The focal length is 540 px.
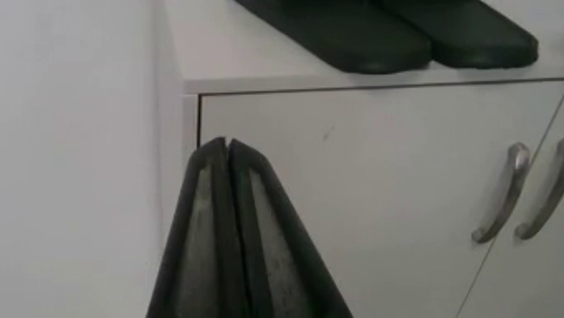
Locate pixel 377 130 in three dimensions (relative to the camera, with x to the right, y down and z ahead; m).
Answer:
(0.068, -0.021, 0.414)

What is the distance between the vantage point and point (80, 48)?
63.6cm

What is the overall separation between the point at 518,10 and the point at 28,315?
0.814 m

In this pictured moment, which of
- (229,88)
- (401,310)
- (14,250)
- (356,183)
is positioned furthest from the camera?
(14,250)

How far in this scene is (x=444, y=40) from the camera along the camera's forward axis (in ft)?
1.312

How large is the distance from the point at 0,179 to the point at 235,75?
0.505 meters

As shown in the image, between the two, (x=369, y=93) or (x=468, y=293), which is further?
(x=468, y=293)

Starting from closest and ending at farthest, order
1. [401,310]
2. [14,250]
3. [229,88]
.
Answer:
[229,88] → [401,310] → [14,250]

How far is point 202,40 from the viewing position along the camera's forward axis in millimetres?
391

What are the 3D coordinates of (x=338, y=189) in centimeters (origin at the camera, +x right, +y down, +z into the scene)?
(4.2, 2.4, 43.7)

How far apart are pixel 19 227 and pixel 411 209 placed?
0.568m

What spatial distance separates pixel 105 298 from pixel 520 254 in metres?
0.629

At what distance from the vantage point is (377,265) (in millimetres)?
509

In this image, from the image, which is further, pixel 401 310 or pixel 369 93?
pixel 401 310

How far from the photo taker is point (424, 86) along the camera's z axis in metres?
0.404

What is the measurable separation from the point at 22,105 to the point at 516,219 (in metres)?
0.569

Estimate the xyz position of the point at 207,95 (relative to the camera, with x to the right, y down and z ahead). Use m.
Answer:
(-0.050, -0.042, 0.354)

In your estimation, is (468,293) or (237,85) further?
(468,293)

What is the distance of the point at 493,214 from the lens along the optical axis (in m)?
0.501

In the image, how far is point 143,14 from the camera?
63.1 centimetres

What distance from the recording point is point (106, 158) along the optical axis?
2.378 feet

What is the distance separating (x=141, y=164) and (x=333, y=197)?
0.385 meters

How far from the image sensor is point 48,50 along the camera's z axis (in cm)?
62.9
